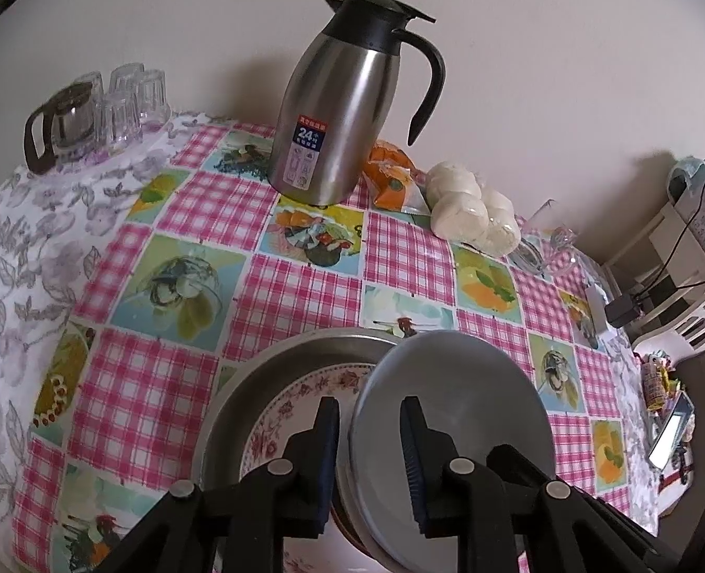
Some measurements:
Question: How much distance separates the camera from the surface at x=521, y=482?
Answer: 11 centimeters or so.

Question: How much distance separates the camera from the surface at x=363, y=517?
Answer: 8 centimeters or so.

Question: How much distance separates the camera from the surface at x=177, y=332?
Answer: 25 centimeters or so.

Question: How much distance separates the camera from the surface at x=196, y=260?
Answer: 30 centimeters or so.

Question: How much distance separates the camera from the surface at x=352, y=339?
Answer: 23 centimeters or so.

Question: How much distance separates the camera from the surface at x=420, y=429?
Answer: 9 centimeters or so.

